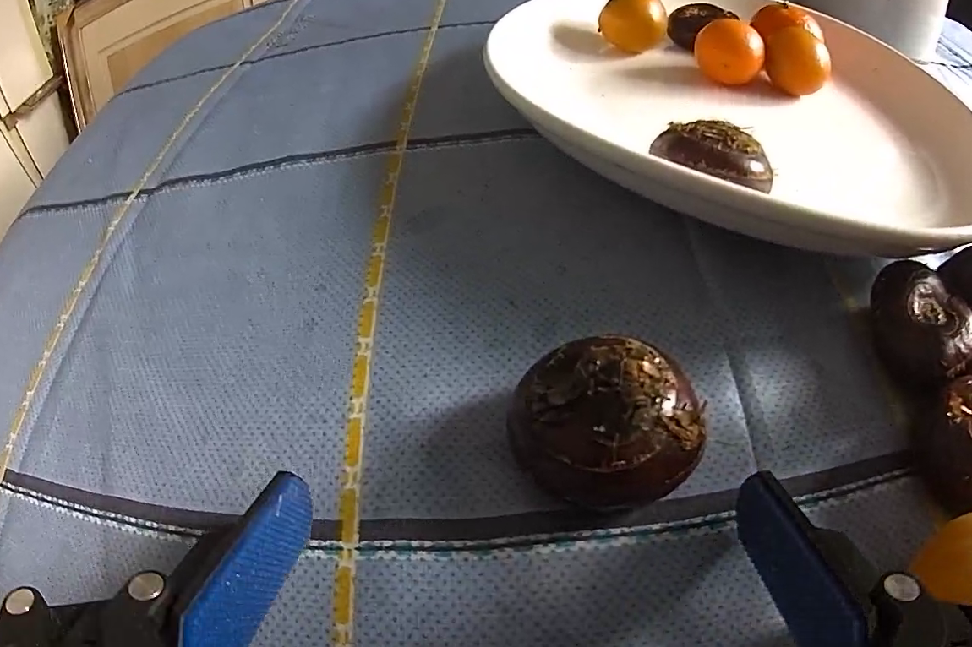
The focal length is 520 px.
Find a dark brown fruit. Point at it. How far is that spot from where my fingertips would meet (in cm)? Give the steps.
Where the fingertips would meet: pixel (521, 468), depth: about 13.1 cm
Dark brown fruit: pixel (606, 426), depth: about 10.6 cm
Ahead = object depth - fingertip depth = 10.6 - 13.1 = -2.5 cm
Right of the fingertips: about 1.8 cm
Down from the fingertips: about -1.5 cm
Straight-line distance = sqrt(ahead^2 + right^2 + down^2) = sqrt((-2.5)^2 + 1.8^2 + (-1.5)^2) = 3.4 cm
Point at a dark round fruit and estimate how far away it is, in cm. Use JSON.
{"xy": [925, 331], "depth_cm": 11.8}
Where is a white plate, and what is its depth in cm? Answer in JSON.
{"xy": [883, 164], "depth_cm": 19.0}
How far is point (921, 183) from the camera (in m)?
0.18
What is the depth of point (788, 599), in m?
0.08
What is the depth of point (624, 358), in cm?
11.3
